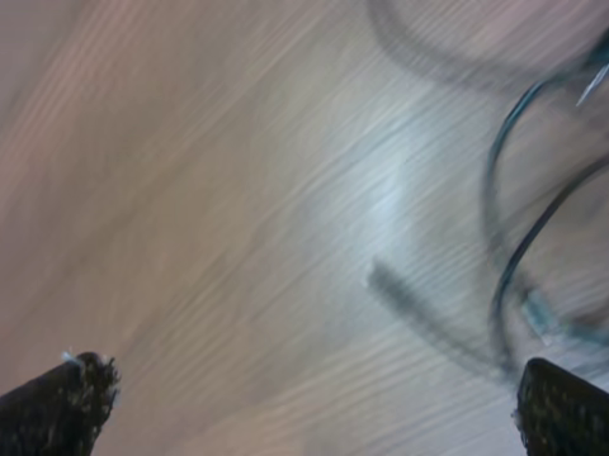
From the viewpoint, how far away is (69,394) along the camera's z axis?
7.8 cm

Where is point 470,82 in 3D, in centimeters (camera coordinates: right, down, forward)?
(10.5, -9.2, 25.4)

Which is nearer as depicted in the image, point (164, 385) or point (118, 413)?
point (164, 385)

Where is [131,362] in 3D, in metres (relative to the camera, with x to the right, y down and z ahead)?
(-0.167, 0.131, 0.403)

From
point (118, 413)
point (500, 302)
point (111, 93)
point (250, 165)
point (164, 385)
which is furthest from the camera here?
point (118, 413)

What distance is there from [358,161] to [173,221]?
17.1 cm

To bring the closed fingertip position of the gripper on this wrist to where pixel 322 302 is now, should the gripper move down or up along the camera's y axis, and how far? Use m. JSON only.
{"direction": "down", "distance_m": 0.022}

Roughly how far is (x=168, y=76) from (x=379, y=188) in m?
0.199

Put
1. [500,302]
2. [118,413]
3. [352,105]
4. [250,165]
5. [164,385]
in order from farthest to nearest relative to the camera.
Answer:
[118,413], [164,385], [250,165], [352,105], [500,302]

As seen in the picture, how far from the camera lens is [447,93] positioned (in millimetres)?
261

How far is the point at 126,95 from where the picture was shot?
14.19 inches

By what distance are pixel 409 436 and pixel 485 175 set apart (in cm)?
19.8

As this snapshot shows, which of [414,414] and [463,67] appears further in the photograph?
[414,414]

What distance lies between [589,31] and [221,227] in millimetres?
281

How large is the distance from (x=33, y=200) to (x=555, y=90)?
465 mm

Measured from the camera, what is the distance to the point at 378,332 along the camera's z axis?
0.301 m

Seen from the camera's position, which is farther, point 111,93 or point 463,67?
point 111,93

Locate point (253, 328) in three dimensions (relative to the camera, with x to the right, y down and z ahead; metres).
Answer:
(-0.042, 0.084, 0.343)

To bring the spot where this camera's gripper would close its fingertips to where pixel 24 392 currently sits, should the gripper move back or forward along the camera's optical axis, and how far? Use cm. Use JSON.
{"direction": "back", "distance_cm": 2.1}

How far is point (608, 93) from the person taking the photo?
0.227m

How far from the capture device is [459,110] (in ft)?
0.850

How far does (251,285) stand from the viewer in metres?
0.337

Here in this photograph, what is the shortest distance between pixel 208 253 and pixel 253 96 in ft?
0.438

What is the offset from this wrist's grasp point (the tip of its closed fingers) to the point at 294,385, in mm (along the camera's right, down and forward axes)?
(-11, 94, 240)

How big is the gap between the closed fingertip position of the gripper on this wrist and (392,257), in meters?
0.203

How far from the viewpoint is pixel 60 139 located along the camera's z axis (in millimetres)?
398

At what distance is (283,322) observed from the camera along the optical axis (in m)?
0.331
